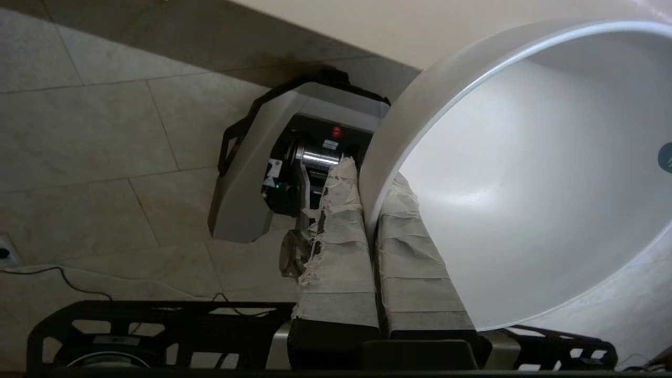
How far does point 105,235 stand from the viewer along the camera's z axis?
52.25 inches

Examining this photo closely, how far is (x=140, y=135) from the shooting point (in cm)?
113.5

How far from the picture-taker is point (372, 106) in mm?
939

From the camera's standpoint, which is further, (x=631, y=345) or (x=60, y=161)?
(x=631, y=345)

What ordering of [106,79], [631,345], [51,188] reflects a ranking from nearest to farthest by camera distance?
[106,79], [51,188], [631,345]

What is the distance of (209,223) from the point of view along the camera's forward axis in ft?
3.59

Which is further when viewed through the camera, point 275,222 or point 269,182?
point 275,222

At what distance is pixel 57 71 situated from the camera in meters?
0.99

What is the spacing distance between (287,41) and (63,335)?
936 millimetres

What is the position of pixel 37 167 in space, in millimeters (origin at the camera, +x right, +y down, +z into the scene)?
(-1011, -89, 1142)

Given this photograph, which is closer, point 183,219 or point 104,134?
point 104,134

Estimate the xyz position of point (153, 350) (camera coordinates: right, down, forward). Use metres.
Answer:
(-0.195, 0.167, 0.360)

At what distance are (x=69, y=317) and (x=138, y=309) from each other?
0.200 feet

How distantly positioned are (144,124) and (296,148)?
20.90 inches

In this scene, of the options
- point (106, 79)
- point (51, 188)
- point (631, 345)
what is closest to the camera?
point (106, 79)

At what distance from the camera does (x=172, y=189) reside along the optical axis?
1259mm

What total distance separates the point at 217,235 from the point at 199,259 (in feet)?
1.45

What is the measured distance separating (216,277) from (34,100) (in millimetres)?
915

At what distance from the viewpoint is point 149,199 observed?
126.9 centimetres

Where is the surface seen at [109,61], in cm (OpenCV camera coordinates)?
(-67.1, -39.1, 99.9)

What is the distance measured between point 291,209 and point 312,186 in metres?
0.25

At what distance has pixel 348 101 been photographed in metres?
0.92

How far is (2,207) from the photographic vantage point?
3.941 ft
